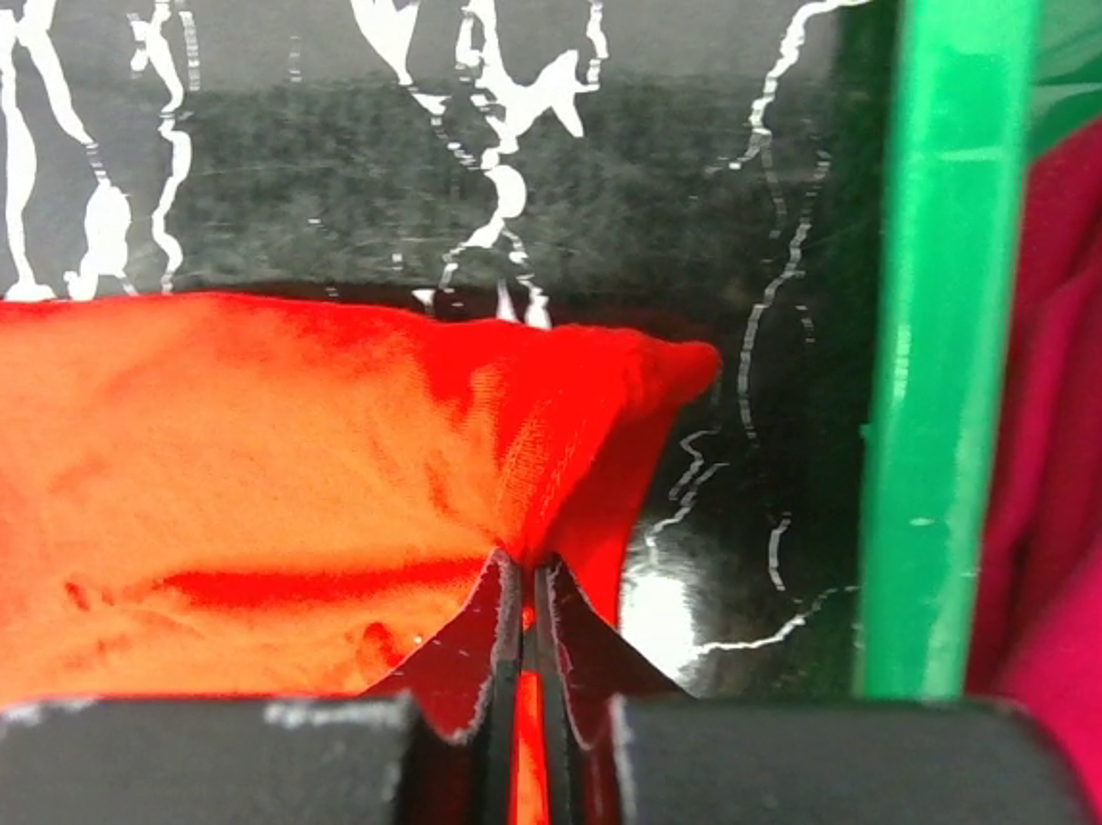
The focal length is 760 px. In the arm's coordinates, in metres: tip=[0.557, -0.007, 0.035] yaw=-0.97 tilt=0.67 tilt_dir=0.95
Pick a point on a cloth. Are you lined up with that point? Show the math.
Cloth: pixel (1060, 591)
Spot straight below the gripper: (555, 532)
Gap right in the picture ≈ 0.086 m
Gap up in the picture ≈ 0.011 m, after correcting for the viewing angle (in raw pixels, the point is below the landing spot)
Picture right, in the arm's axes = (cos(yaw), sin(yaw)) = (cos(-0.97), sin(-0.97)) = (0.565, -0.825)
Picture up, in the arm's axes = (-sin(yaw), cos(yaw)) = (0.825, 0.565)
Move = gap right × picture right + gap up × picture up = 0.086 × (0.565, -0.825) + 0.011 × (0.825, 0.565) = (0.058, -0.065) m
New position = tip + move = (0.557, -0.007) + (0.058, -0.065) = (0.615, -0.072) m
Length of the move = √(0.058² + (-0.065)²) = 0.087 m
Lined up (within 0.02 m)? 0.087 ≥ 0.02, so no
